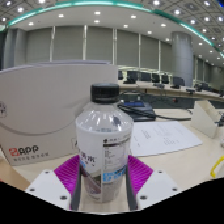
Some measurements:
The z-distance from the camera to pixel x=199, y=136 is 0.36 m.
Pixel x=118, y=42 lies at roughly 4.62 m from the camera.
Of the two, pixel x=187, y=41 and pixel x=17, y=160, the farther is pixel x=187, y=41.
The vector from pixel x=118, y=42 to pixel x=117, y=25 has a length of 0.89 m.
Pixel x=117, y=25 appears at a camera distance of 3.88 m.
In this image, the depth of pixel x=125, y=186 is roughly 0.19 m.
